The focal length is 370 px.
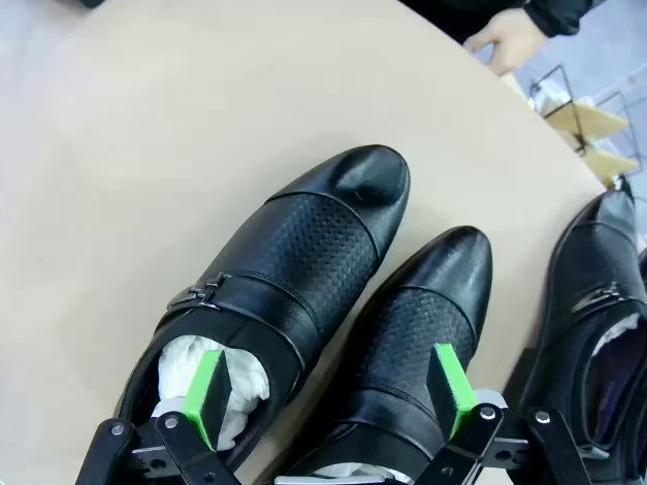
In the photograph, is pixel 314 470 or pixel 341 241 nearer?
pixel 314 470

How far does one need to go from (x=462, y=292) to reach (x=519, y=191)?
136 millimetres

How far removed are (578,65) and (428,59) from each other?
1930 millimetres

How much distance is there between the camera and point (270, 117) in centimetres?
27.6

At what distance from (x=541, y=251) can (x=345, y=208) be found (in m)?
0.198

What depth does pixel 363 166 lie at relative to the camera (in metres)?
0.242

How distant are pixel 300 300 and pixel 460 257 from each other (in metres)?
0.120

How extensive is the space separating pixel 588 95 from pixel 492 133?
6.018 feet

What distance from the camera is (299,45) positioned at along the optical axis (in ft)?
0.957

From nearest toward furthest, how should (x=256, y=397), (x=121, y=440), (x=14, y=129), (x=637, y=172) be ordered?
(x=121, y=440) < (x=256, y=397) < (x=14, y=129) < (x=637, y=172)

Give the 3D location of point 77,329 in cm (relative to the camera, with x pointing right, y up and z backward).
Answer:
(-17.9, -6.3, -22.6)

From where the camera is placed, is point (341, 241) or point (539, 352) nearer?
point (341, 241)

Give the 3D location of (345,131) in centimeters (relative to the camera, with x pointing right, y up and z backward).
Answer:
(1.7, 8.7, -28.4)

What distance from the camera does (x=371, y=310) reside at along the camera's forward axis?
0.791 ft

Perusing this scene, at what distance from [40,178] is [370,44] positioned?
0.305 meters

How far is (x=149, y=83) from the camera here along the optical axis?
0.265 meters

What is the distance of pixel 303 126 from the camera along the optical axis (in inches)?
10.99

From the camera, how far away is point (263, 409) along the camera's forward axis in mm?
154

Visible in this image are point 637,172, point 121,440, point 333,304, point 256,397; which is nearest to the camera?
point 121,440

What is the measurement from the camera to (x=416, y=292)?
0.228 m

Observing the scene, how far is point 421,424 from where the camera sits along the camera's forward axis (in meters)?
0.174

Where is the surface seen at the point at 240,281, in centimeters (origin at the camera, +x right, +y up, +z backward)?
(-4.1, -1.9, -18.2)

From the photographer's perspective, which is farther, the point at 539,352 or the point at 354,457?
the point at 539,352
